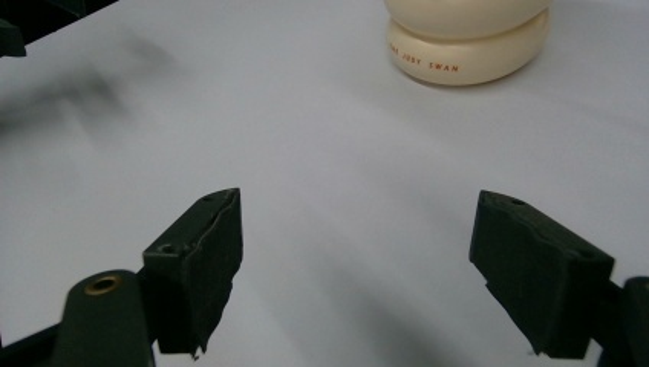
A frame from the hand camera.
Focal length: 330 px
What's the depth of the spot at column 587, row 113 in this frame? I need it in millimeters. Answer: 178 millimeters from the camera.
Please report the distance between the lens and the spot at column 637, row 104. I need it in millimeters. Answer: I'd estimate 173 millimeters.
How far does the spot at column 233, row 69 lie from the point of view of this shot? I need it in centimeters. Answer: Looks like 29.4 centimeters.
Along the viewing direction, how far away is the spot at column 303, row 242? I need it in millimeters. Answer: Estimated at 172 millimeters.
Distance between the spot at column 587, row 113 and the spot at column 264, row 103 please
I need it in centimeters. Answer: About 20.3 centimeters, straight-line.
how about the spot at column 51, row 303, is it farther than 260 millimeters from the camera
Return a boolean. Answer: false
